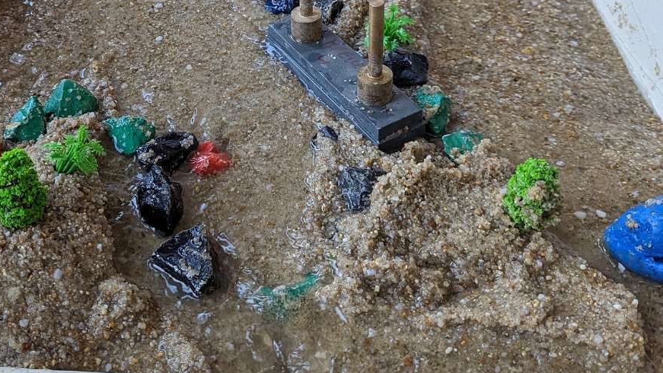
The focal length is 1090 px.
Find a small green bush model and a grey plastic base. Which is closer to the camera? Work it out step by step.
Small green bush model: pixel (15, 189), depth ≈ 65.0 cm
Grey plastic base: pixel (342, 86), depth ≈ 76.0 cm
Compare the depths: 65.0 < 76.0
Answer: small green bush model
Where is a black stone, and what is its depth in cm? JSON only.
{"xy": [187, 262], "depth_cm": 66.9}
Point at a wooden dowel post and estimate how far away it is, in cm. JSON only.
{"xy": [374, 66], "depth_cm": 72.1}
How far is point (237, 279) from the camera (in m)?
0.67
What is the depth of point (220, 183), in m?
0.73
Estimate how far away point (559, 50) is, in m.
0.81
